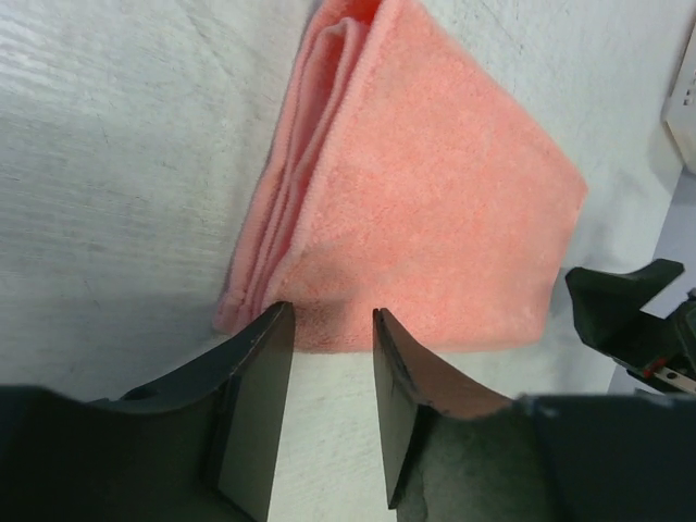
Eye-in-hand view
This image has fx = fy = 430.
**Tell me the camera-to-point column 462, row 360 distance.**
About 282 mm from the camera.

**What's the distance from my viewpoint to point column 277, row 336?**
125 mm.

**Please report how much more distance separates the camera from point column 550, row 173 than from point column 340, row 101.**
122 mm more distance.

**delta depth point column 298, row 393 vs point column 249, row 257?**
Something like 39 mm.

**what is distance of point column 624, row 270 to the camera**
It's roughly 538 mm from the lens.

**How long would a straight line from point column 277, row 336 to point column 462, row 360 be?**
About 189 mm, straight-line.

